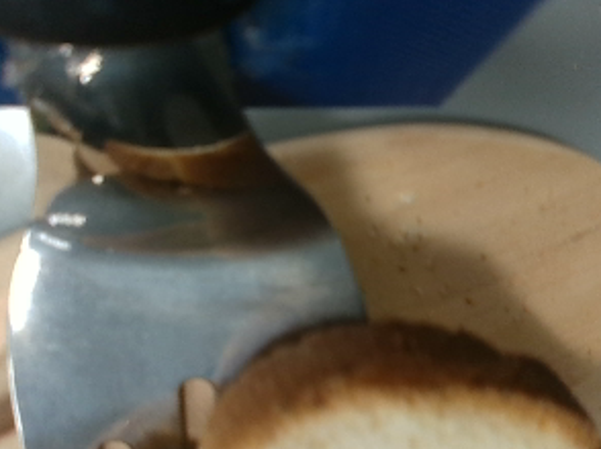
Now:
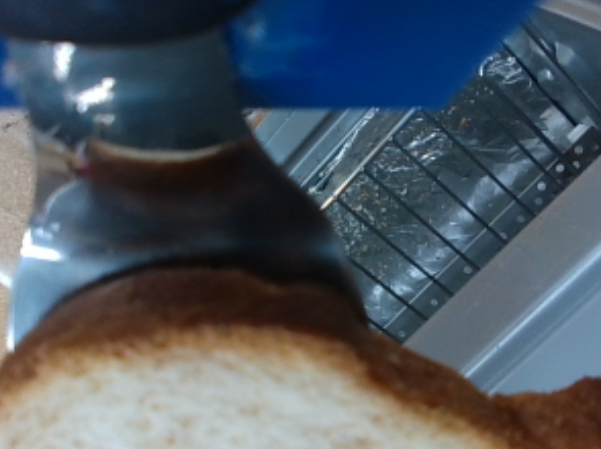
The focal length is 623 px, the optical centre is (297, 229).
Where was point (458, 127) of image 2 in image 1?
out of view
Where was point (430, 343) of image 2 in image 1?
out of view
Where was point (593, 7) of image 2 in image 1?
out of view
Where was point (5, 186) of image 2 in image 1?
out of view
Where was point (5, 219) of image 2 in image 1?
out of view
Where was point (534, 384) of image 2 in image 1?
out of view
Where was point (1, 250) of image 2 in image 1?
out of view
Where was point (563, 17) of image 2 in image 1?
out of view
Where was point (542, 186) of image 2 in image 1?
out of view
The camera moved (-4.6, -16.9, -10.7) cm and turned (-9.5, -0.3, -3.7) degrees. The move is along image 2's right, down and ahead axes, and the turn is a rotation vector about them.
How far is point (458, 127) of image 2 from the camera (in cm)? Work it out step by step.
Same point in image 1: out of view, so can't triangulate
Estimated depth: about 32.7 cm
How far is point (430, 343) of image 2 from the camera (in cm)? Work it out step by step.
Same point in image 1: out of view, so can't triangulate
Estimated depth: about 19.8 cm
